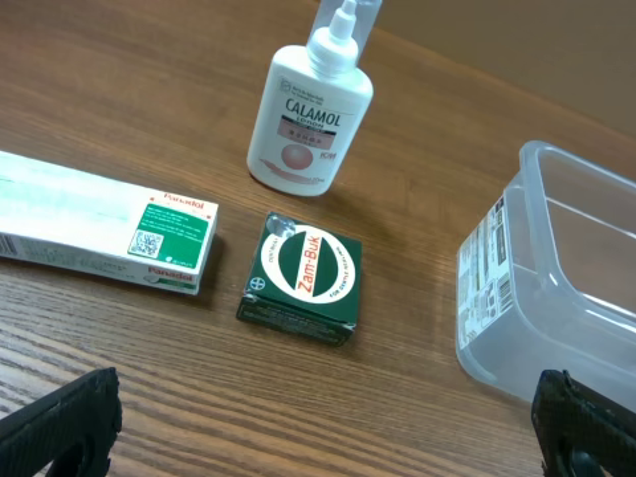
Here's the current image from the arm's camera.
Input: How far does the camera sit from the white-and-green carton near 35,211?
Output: 20.8 centimeters
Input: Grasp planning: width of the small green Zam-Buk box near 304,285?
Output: 6.0 centimeters
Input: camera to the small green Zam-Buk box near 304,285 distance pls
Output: 23.2 centimeters
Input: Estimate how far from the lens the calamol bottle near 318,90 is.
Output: 24.3 centimeters
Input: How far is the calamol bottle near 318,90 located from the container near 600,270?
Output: 25.2 centimeters
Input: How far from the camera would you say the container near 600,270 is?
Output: 32.5 centimeters
